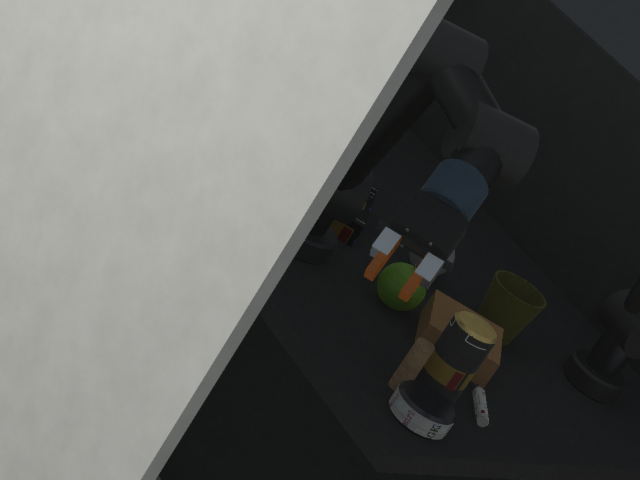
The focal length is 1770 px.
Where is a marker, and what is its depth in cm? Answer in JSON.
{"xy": [480, 406], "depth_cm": 238.2}
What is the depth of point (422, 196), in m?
2.209
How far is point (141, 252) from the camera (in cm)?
197.9
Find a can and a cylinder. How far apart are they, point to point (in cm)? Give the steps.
Can: at (422, 410), depth ~ 223.4 cm
Cylinder: at (412, 362), depth ~ 230.3 cm
Difference across the image ~ 5.6 cm
Depth difference = 230.3 - 223.4 = 6.9 cm
Distance = sqrt(difference across the image**2 + depth difference**2) = sqrt(5.6**2 + 6.9**2) = 8.9 cm
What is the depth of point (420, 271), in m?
2.167
